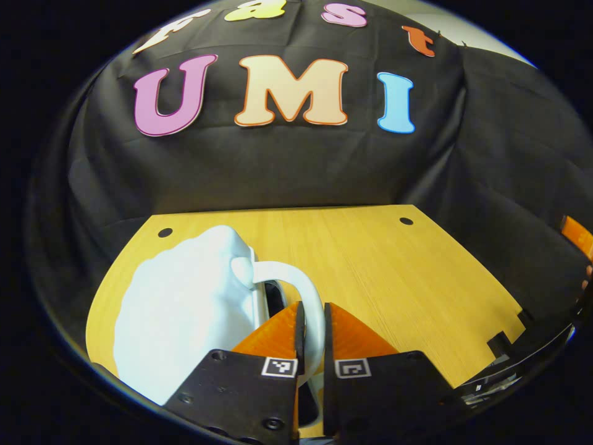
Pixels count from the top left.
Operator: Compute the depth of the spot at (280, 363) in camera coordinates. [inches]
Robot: Approx. 2.5 inches
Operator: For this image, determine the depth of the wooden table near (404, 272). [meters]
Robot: Approx. 0.433 meters
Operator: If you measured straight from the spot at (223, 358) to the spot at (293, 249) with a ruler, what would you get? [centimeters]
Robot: Approx. 46.1 centimeters
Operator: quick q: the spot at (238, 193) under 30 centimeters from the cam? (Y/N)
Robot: N
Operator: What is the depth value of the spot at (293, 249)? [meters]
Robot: Approx. 0.523 meters
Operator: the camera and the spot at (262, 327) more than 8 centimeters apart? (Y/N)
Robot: Y
